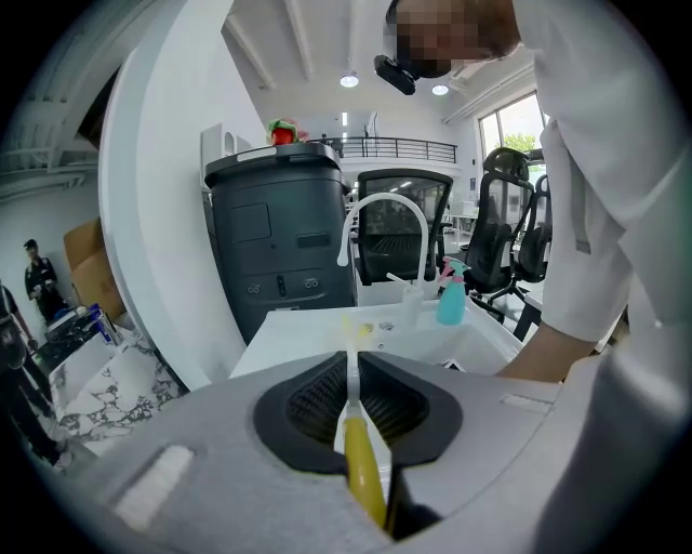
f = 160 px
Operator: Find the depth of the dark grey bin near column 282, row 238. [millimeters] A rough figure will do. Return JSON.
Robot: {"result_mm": 536}
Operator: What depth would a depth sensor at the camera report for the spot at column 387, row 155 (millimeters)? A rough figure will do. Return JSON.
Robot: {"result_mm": 4719}
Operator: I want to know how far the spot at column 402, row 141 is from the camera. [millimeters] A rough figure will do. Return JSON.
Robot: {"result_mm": 4499}
